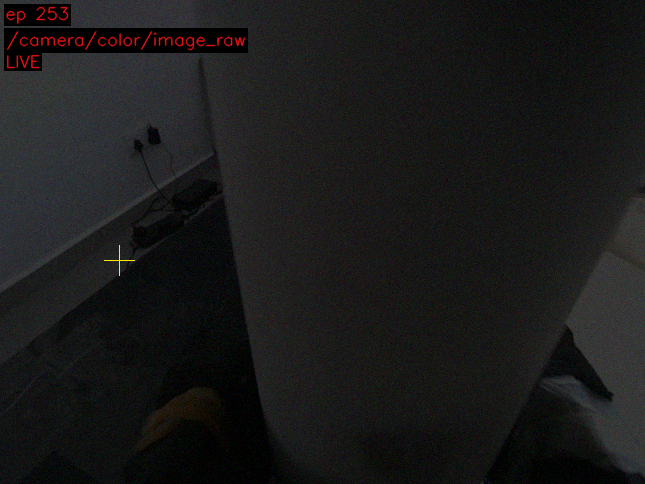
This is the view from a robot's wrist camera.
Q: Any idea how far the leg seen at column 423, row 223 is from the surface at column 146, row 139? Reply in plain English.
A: Around 1713 millimetres.
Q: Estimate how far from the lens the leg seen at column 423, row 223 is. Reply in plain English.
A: The leg seen at column 423, row 223 sits about 55 millimetres away.
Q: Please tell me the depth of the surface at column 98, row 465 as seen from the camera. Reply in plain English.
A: Close to 262 millimetres.
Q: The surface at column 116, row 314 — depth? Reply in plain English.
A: Roughly 323 millimetres.
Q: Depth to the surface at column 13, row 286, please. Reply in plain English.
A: Depth: 1273 millimetres.
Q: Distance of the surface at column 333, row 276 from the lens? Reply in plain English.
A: It's roughly 57 millimetres from the lens.
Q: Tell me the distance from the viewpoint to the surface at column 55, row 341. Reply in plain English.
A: 326 millimetres or so.
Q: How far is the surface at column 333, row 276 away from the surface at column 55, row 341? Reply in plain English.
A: The distance is about 355 millimetres.
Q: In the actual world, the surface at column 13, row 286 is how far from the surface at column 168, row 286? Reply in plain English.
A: Looks like 1295 millimetres.
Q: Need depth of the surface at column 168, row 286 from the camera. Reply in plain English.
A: Around 311 millimetres.
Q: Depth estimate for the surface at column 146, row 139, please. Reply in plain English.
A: 1570 millimetres from the camera.
